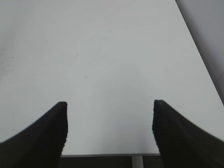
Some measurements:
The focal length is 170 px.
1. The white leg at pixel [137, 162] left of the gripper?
no
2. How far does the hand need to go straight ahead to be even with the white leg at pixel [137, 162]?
15.2 cm more.
